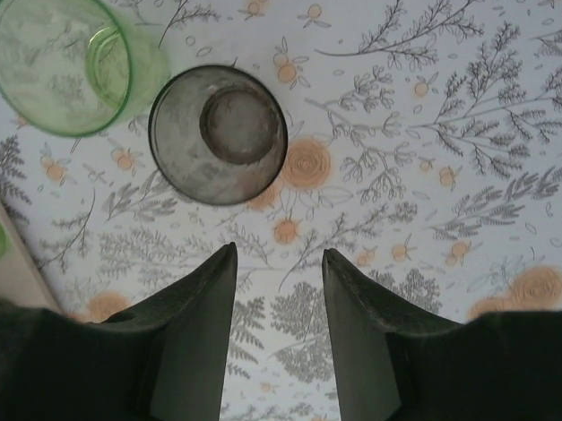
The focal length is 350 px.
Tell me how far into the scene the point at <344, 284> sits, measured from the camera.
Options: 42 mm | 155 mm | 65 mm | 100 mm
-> 100 mm
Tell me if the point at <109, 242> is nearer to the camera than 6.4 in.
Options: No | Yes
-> No
